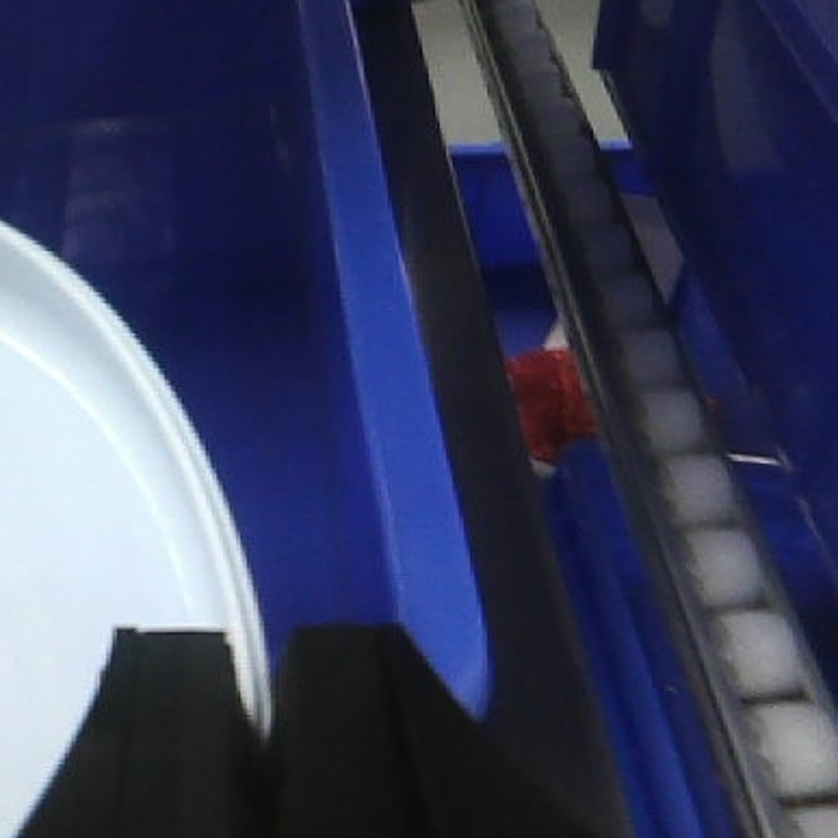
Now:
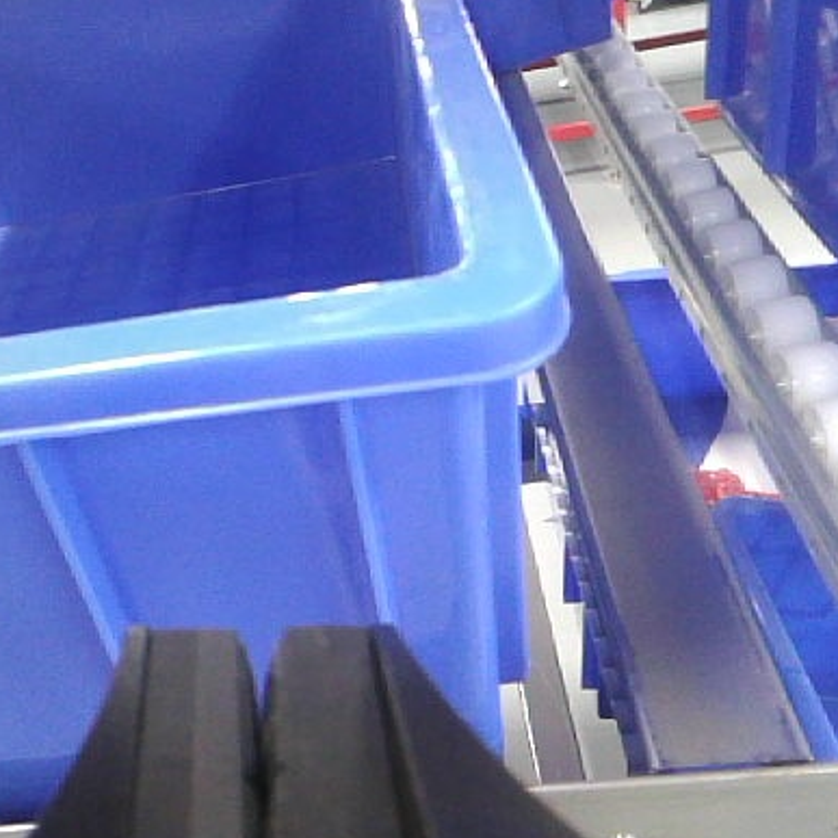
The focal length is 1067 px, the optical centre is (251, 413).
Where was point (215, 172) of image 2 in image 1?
[87, 100]
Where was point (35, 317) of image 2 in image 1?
out of view
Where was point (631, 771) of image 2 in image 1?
hidden
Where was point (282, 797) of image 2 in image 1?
on the gripper
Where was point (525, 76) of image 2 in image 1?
out of view
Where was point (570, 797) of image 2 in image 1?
out of view
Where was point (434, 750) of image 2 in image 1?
on the gripper
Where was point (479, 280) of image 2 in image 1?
hidden
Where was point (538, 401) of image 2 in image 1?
hidden
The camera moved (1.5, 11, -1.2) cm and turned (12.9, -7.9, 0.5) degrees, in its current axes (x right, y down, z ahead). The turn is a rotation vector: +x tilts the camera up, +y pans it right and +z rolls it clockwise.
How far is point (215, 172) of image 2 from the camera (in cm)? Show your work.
Same point in image 1: (87, 100)
Lens distortion: small
Without the rotation = (87, 100) rotated by (-12.9, 7.9, -0.5) degrees = (238, 352)
Parallax in y = 352 − 172 = 180 px
Pixels from centre = 352 − 413 = -61 px
Depth = (focal length × move down − pixels from centre × move ahead) ÷ parallax = (1067 × 11 − (-61) × (-1.2)) ÷ 180 = (11737 − 73.2) ÷ 180 = 11663.8 ÷ 180 = 64.8 cm
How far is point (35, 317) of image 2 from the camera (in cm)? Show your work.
Same point in image 1: out of view, so can't triangulate
Estimated depth ≈ 57.8 cm
